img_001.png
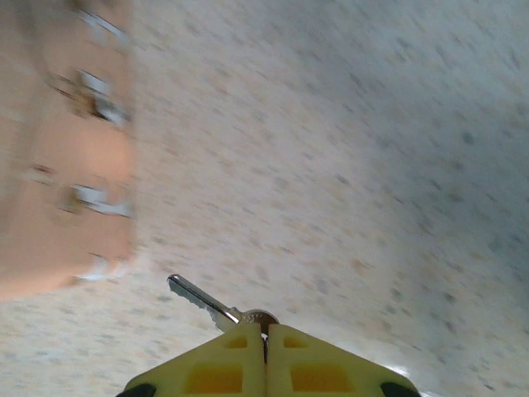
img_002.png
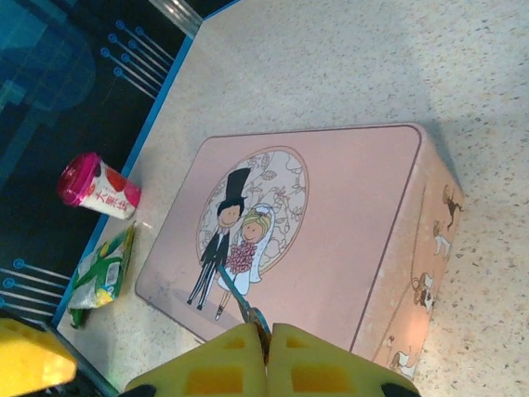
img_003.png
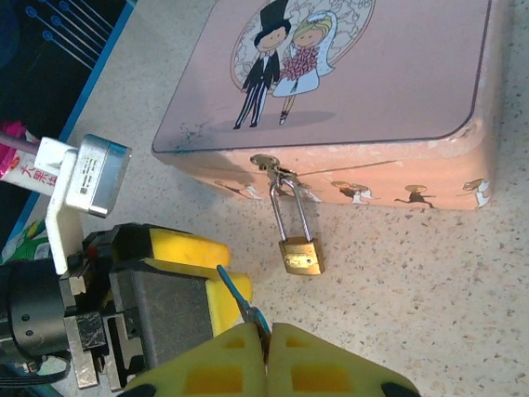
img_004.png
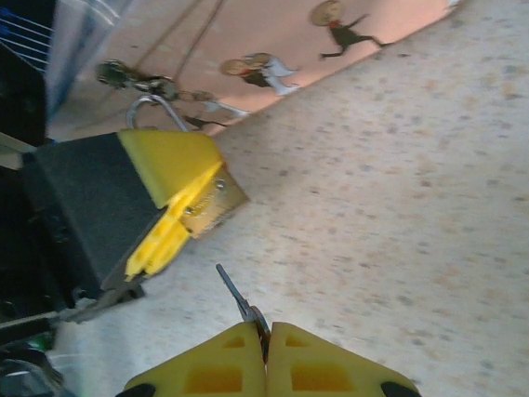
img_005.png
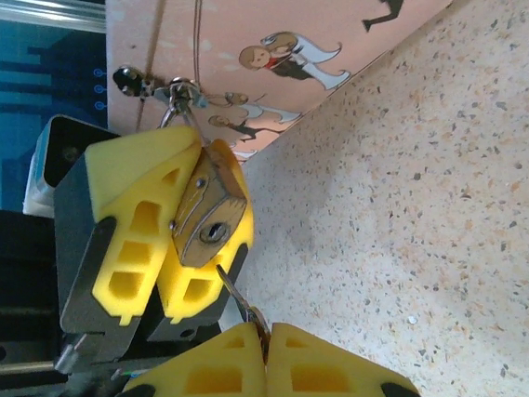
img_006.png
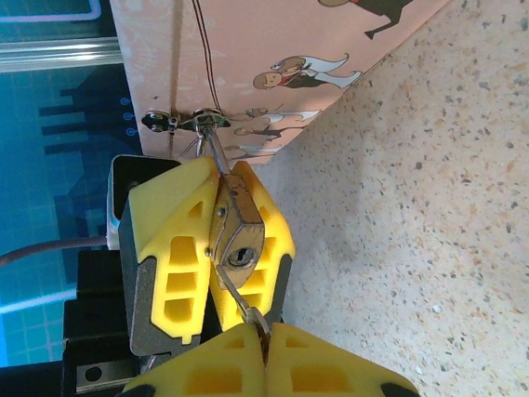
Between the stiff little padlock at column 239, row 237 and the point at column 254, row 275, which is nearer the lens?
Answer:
The stiff little padlock at column 239, row 237
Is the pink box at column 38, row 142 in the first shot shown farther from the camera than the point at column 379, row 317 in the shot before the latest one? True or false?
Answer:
False
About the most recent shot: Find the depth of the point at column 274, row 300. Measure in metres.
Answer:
0.144 m
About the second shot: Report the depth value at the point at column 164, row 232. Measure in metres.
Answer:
0.358 m
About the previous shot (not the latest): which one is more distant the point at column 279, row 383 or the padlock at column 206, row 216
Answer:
The padlock at column 206, row 216
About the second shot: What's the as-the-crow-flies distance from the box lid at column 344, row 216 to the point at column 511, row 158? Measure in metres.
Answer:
0.137 m
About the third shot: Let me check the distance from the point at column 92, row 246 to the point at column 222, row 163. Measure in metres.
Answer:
0.105 m
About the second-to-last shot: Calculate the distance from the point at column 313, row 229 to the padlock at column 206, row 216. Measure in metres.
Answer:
0.139 m
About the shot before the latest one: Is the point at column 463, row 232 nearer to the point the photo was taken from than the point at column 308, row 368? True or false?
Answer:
False
